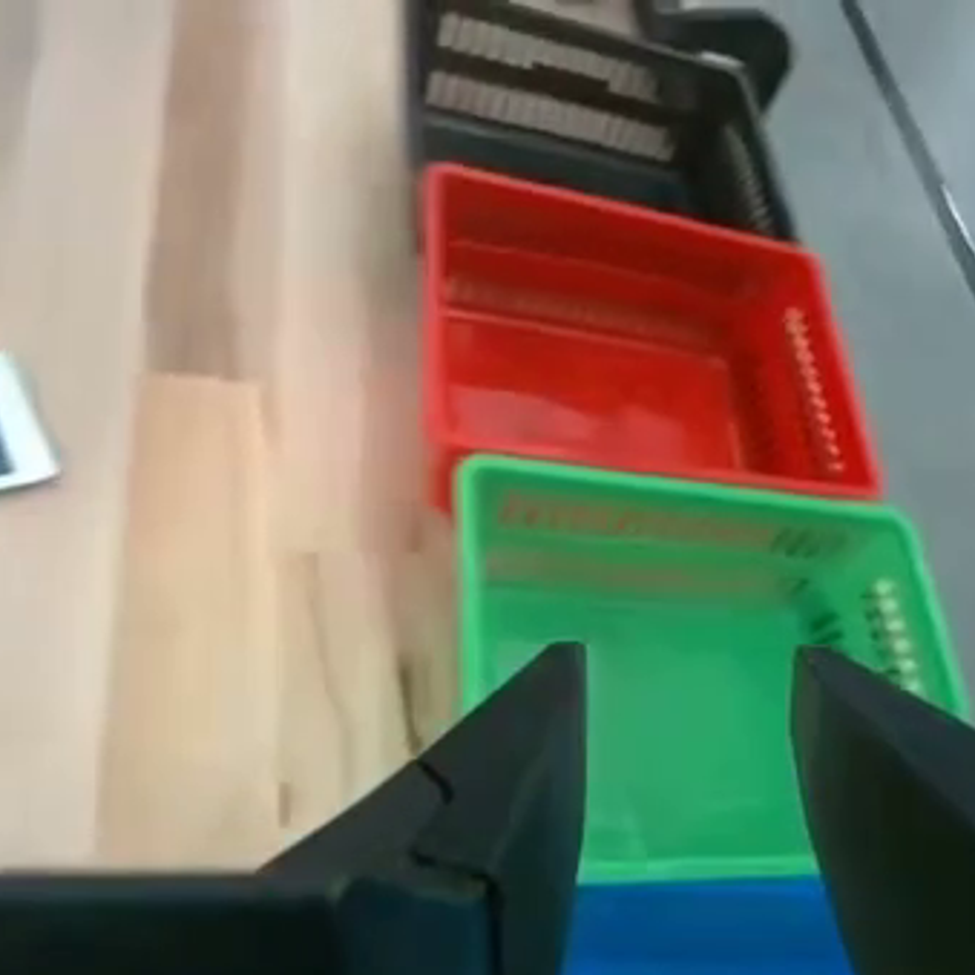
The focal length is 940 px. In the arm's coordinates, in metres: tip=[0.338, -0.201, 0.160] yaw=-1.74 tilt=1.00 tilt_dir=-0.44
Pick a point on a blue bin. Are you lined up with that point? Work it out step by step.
Blue bin: pixel (660, 964)
Where the gripper would land if it went straight down: (393, 934)
Offset right in the image ≈ 0.074 m
Offset up in the image ≈ -0.002 m
Image right, in the arm's axes = (cos(yaw), sin(yaw)) = (cos(-1.74), sin(-1.74)) = (-0.168, -0.986)
Image up, in the arm's axes = (-sin(yaw), cos(yaw)) = (0.986, -0.168)
Move = offset right * image right + offset up * image up = 0.074 * (-0.168, -0.986) + (-0.002) * (0.986, -0.168) = (-0.014, -0.073) m
Target = tip + move = (0.338, -0.201) + (-0.014, -0.073) = (0.324, -0.274) m
Length of the move = sqrt((-0.014)^2 + (-0.073)^2) = 0.074 m
Lined up (within 0.02 m)? 0.074 >= 0.02, so no
